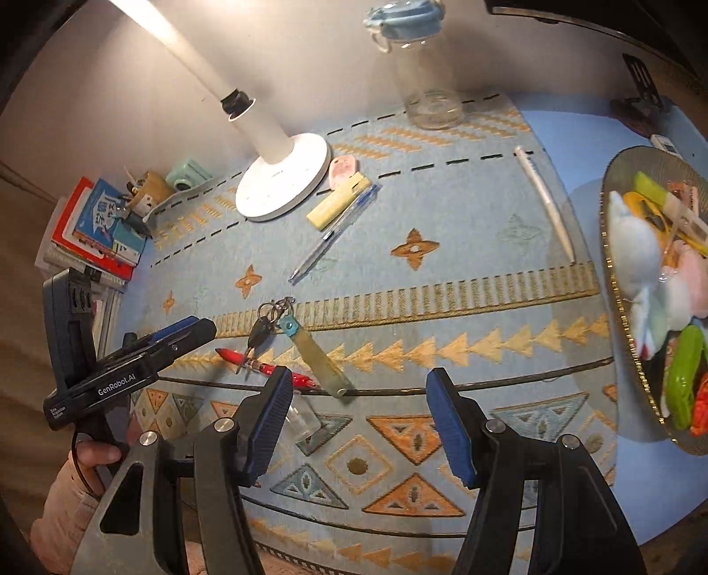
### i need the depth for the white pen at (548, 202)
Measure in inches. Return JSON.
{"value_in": 7.7}

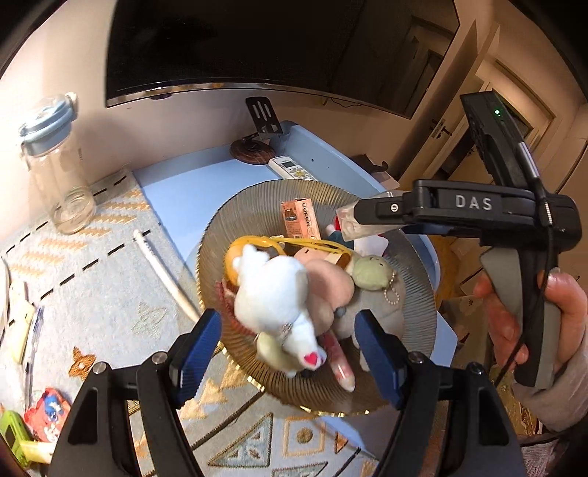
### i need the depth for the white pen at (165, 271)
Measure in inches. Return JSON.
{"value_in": 8.7}

